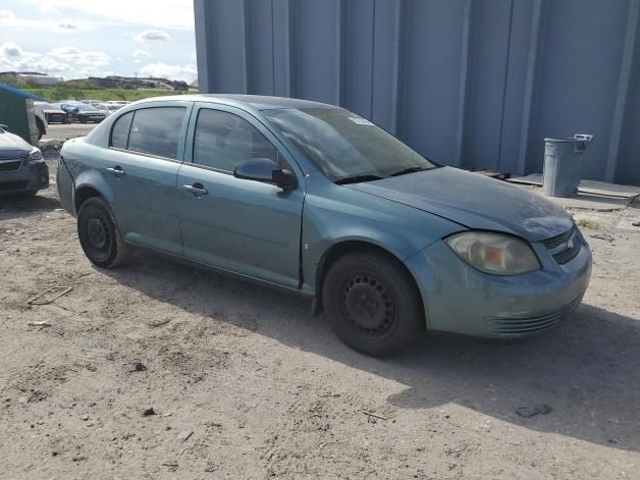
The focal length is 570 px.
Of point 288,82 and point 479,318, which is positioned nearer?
point 479,318

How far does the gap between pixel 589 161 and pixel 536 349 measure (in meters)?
7.29

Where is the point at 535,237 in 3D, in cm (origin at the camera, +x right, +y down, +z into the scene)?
(127, -1, 334)

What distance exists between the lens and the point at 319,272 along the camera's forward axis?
3.74 meters

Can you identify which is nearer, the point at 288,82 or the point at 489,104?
the point at 489,104

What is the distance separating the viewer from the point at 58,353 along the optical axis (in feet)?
12.2

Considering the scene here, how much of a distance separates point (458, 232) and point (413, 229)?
0.84ft

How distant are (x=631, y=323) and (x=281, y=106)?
3.08 metres

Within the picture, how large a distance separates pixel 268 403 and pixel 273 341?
0.80m

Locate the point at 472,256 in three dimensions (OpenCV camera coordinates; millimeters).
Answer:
(864, 93, 3220)

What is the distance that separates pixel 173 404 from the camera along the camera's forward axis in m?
3.13

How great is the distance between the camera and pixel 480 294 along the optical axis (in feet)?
10.4

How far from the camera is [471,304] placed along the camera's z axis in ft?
10.5

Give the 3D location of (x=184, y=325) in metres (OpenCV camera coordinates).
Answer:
(-1.00, 0.63, 4.20)

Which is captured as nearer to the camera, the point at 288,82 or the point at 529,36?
the point at 529,36

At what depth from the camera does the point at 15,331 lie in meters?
4.05

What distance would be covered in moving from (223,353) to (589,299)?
3.01 m

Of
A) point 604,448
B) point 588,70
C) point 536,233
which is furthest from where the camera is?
point 588,70

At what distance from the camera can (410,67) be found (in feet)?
37.6

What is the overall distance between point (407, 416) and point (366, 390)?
33cm

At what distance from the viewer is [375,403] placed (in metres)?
3.15

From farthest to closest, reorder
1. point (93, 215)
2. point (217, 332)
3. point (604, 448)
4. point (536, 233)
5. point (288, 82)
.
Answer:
point (288, 82) → point (93, 215) → point (217, 332) → point (536, 233) → point (604, 448)

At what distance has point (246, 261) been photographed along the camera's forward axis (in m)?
4.12
